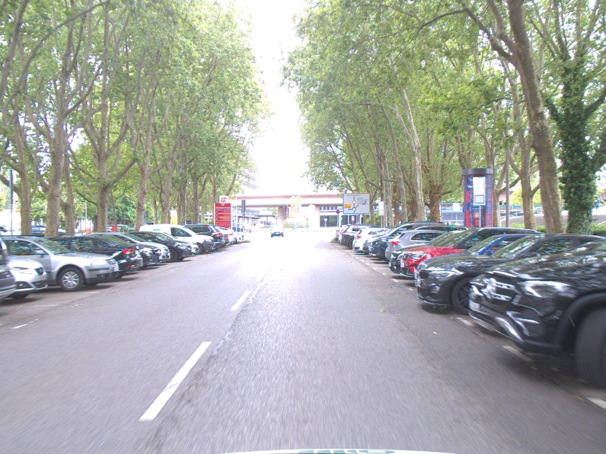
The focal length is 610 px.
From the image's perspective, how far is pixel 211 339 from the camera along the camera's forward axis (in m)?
8.21

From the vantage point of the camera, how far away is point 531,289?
626 centimetres

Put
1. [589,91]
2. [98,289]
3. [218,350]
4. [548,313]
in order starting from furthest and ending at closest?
1. [589,91]
2. [98,289]
3. [218,350]
4. [548,313]

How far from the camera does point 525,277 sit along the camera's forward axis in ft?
20.5

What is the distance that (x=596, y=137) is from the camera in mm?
36185

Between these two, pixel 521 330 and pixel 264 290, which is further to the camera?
pixel 264 290

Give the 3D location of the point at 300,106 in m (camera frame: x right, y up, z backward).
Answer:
(-0.20, 10.32, -55.00)

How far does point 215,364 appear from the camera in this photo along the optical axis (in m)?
6.93

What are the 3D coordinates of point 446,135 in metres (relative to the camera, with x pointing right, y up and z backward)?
(6.50, 3.94, -27.49)

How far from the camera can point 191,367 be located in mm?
6748

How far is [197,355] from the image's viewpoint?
23.9ft

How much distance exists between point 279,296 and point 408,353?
20.3ft

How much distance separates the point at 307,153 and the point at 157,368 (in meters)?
59.7

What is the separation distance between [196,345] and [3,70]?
13734mm

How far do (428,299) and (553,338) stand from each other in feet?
17.3

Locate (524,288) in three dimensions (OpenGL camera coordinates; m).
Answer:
(2.30, -0.60, -6.30)

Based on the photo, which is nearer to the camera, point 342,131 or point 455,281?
point 455,281

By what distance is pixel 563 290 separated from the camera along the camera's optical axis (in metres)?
5.98

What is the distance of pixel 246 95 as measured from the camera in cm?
5551

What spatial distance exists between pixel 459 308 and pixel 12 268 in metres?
8.50

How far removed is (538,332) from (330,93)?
36.3 m

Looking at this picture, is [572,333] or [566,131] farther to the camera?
[566,131]

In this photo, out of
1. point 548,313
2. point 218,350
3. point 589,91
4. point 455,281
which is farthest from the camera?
point 589,91
